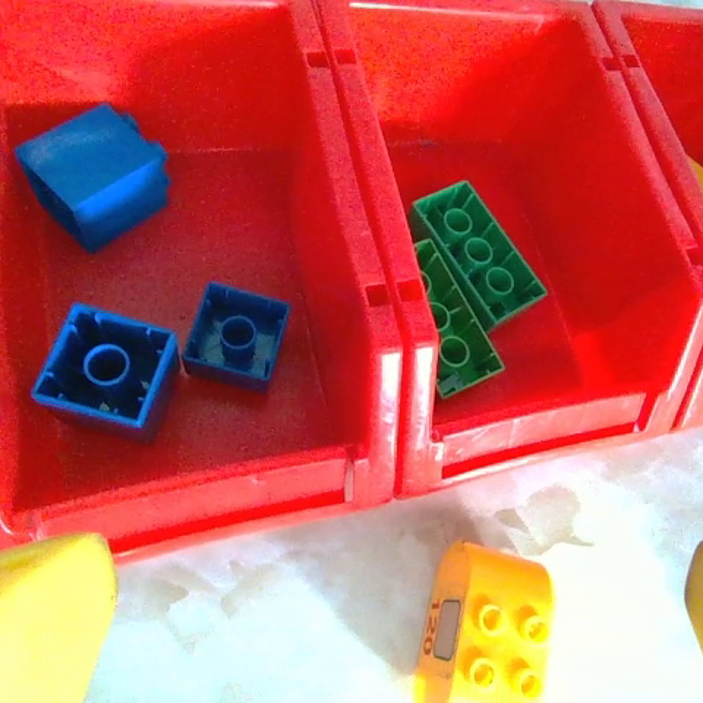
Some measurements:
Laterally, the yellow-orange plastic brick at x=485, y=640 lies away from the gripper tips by 3cm right.
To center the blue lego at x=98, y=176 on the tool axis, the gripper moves 11cm left and 4cm up.
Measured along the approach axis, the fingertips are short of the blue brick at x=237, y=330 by 13cm.
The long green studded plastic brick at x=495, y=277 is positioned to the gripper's right.
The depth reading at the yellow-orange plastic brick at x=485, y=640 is 18cm.
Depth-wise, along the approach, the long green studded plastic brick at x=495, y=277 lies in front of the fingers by 17cm.
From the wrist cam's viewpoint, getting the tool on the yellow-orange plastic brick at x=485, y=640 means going down.
